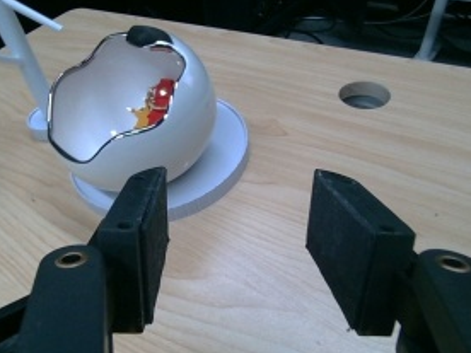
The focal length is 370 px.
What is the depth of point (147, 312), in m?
0.081
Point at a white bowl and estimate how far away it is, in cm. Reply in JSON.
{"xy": [130, 115], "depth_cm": 34.8}
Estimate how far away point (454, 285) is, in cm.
6.2
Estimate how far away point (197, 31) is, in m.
0.529
